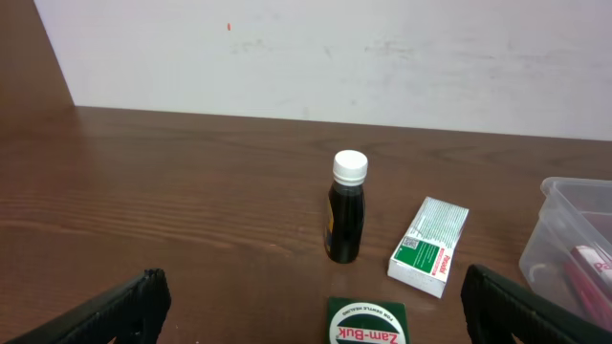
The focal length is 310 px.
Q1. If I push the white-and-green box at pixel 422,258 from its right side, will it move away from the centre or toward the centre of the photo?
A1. Toward the centre.

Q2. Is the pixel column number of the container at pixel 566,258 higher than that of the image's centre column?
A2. Yes.

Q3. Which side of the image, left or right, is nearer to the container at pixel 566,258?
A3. Right.

